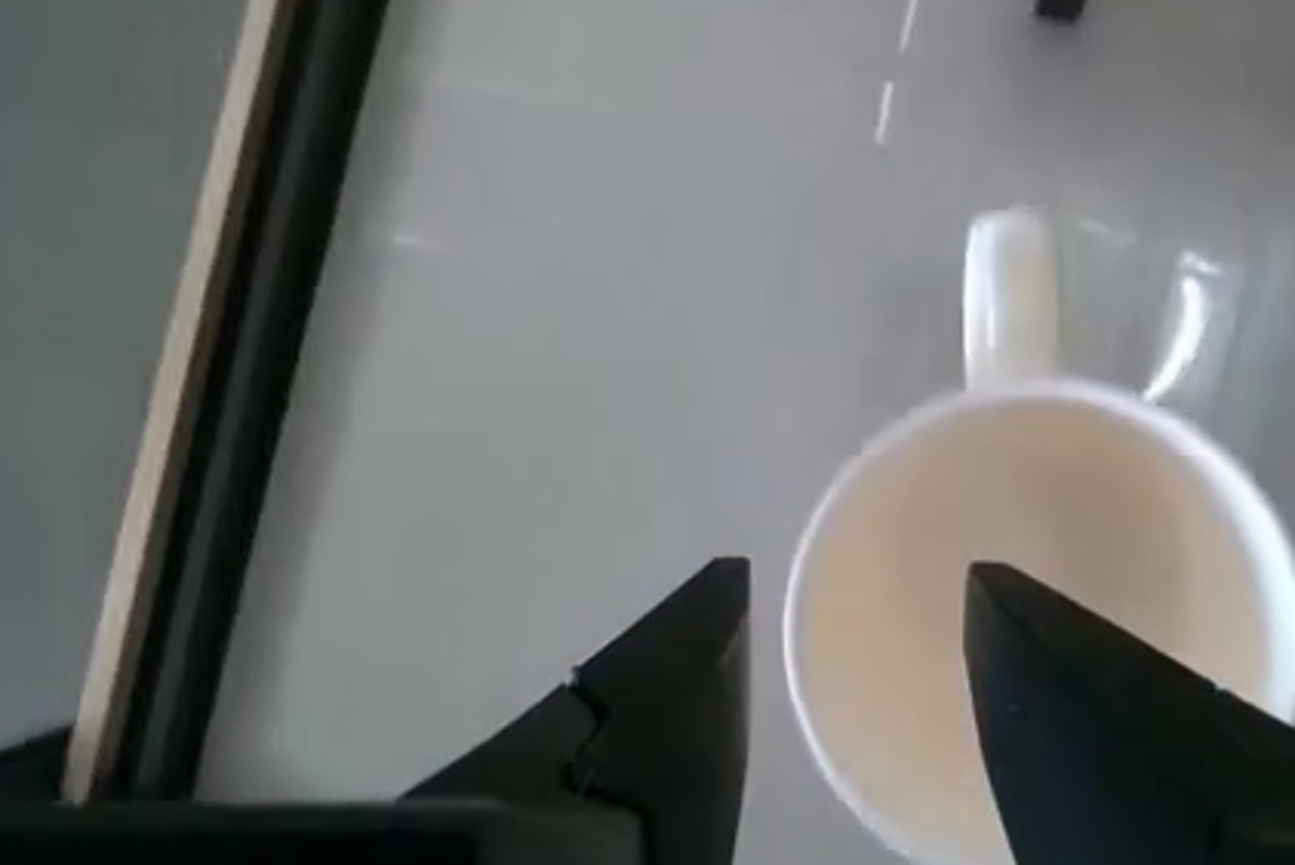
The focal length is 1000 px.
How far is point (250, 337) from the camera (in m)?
0.273
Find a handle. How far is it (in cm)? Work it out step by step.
Location: (1013, 337)
Edge pixels: (964, 298), (1056, 298)
Span in the image = 1056 − 964 = 92 px
True span ≈ 1.6 cm
Depth = focal length × true span / span in the image = 1000 × 1.6 / 92 = 17.4 cm
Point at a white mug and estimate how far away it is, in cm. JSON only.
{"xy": [1041, 475], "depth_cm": 17.2}
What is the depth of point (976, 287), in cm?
18.0
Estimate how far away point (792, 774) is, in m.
0.262
